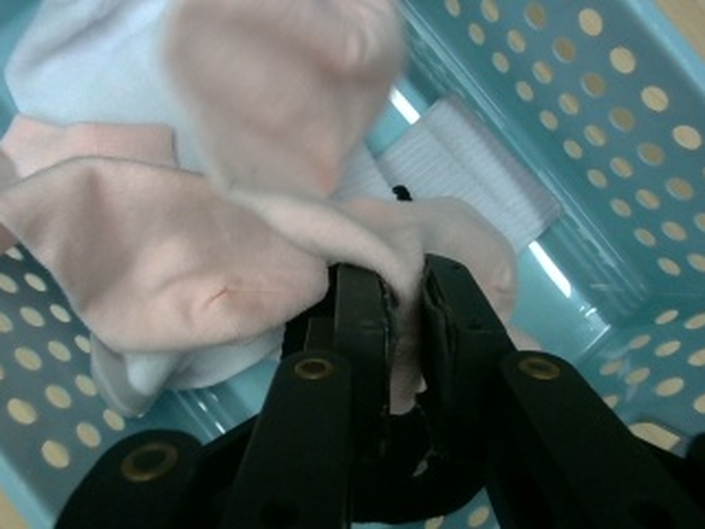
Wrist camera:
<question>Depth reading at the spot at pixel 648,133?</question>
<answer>approximately 153 millimeters</answer>
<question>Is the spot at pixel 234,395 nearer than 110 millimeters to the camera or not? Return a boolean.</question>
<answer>false</answer>
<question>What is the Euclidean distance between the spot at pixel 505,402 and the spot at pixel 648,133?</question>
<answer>approximately 128 millimeters</answer>
